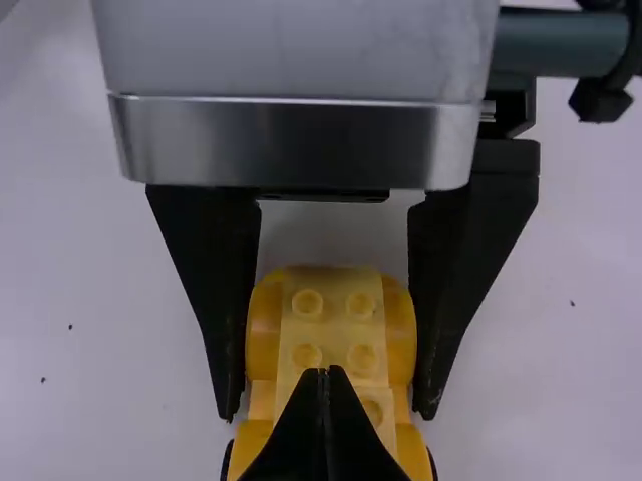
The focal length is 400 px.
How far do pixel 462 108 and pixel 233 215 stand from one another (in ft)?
0.216

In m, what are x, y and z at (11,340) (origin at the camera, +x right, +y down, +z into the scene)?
(-0.121, 0.037, 0.152)

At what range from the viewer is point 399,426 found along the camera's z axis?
4.61 inches

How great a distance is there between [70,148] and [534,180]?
219 mm

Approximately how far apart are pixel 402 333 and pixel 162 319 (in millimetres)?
98

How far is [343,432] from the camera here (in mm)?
63

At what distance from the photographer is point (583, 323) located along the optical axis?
0.164 meters

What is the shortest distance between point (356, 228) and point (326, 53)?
13.1cm

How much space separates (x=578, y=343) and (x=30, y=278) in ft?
0.757

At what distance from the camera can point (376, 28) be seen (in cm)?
5.6

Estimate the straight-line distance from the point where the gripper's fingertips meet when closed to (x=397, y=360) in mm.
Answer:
34

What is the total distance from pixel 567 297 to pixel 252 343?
0.138m

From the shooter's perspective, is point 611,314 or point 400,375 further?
point 611,314

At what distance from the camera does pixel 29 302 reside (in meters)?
0.161

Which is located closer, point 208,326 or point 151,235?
point 208,326

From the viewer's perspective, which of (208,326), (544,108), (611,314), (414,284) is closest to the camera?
(208,326)

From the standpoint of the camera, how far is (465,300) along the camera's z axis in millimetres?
111

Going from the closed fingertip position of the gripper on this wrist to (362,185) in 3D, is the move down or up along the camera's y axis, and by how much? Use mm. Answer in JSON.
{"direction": "up", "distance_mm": 44}

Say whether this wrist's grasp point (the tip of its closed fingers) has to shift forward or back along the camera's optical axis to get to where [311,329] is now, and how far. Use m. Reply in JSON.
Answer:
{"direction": "forward", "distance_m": 0.023}

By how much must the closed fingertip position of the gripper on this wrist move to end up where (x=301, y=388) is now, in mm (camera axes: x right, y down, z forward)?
(-5, -6, -15)

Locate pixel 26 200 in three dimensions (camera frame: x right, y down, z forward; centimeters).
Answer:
(-14.3, -2.1, 18.8)

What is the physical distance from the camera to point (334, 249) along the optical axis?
18.0cm

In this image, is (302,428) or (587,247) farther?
(587,247)

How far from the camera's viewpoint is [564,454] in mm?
137

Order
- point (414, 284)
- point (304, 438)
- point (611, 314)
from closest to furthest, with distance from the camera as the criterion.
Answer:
point (304, 438), point (414, 284), point (611, 314)

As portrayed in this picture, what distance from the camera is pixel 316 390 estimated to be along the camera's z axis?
0.079 meters

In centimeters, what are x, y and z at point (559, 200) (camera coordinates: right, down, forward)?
(12.1, -2.3, 19.9)
